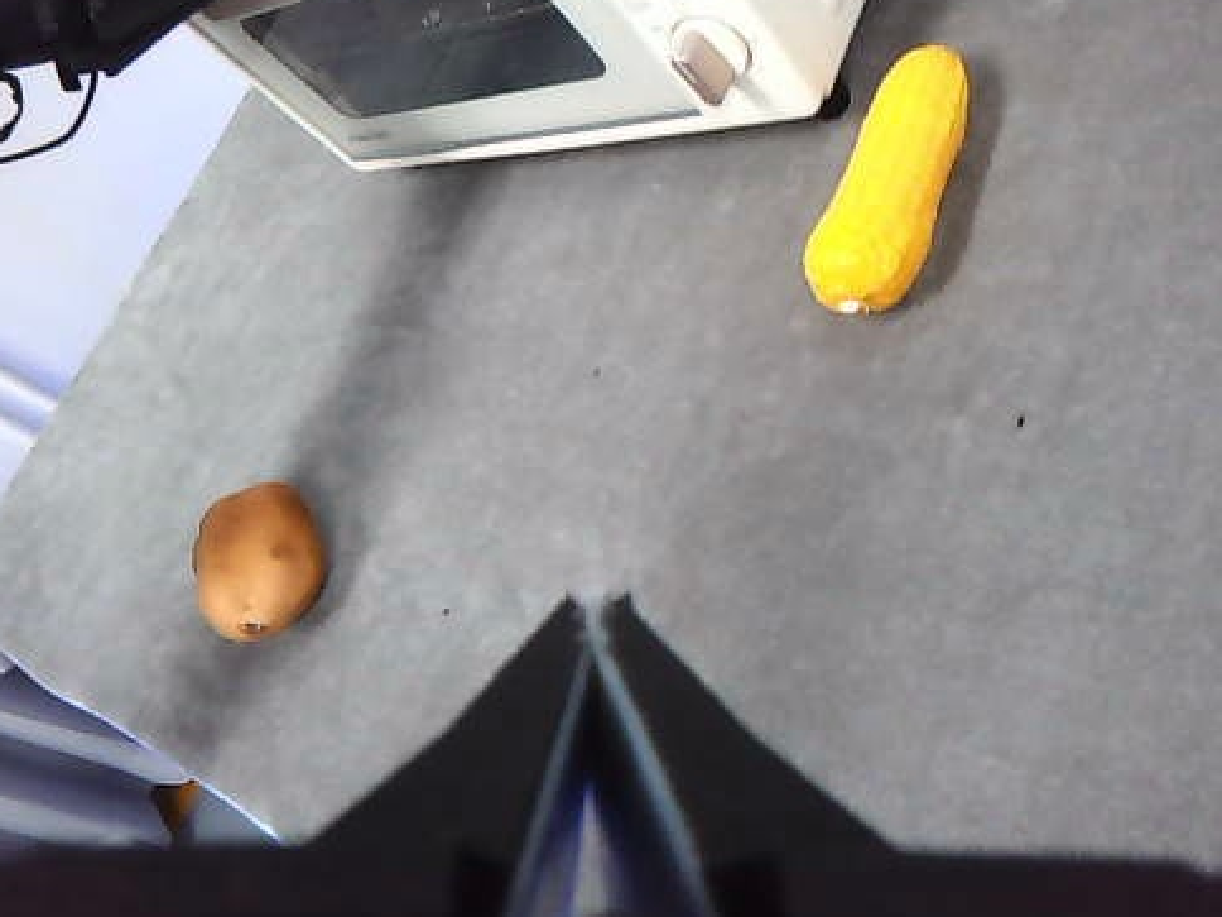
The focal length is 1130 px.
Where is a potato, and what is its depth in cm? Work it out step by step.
Position in the image: (261, 551)
Endpoints: (232, 496), (281, 629)
Size in pixels = sqrt((281 - 232)^2 + (629 - 496)^2) = 142 px
Actual size ≈ 7.6 cm
Depth = focal length * actual size / size in pixels = 1130 * 7.6 / 142 = 60.5 cm
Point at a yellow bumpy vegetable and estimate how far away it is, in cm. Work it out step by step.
Position in the image: (867, 248)
Endpoints: (850, 160), (937, 200)
Size in pixels = sqrt((937 - 850)^2 + (200 - 160)^2) = 96 px
Actual size ≈ 3.9 cm
Depth = focal length * actual size / size in pixels = 1130 * 3.9 / 96 = 45.9 cm
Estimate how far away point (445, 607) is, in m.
0.540
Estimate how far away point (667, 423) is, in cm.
51.3
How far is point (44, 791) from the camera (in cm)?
157.3
